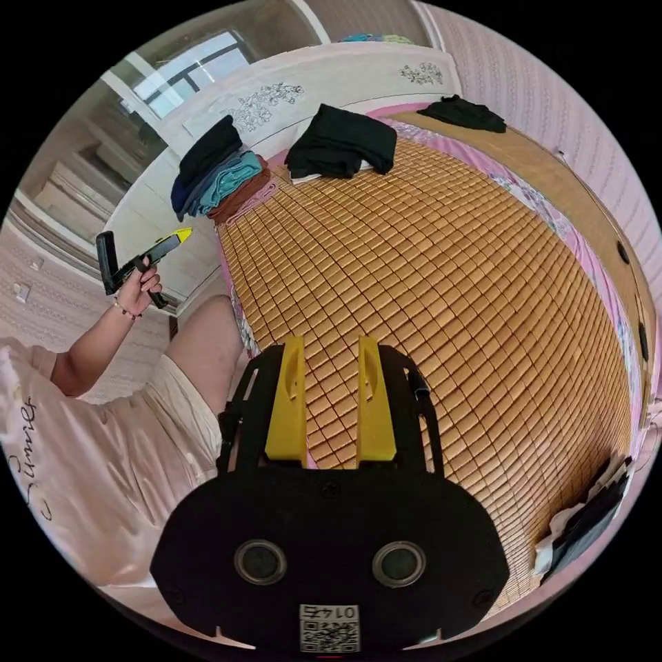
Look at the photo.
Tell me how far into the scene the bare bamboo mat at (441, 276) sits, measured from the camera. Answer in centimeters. 30.6cm from the camera.
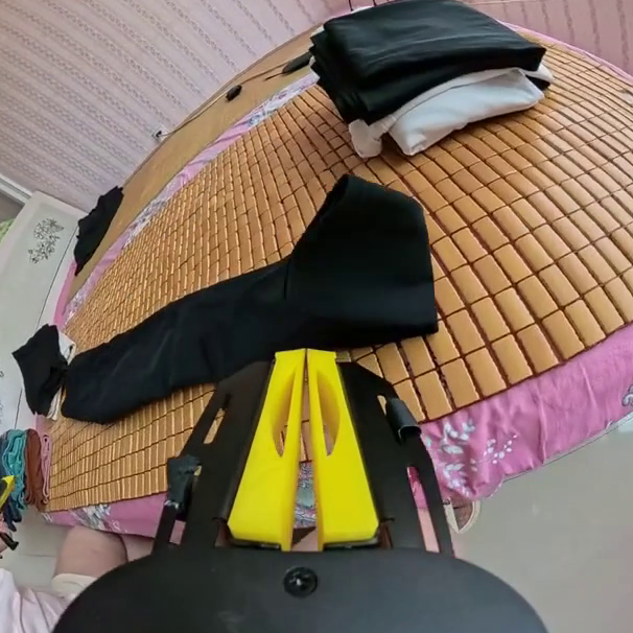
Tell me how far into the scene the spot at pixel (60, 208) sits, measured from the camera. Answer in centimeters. 150.7cm from the camera.
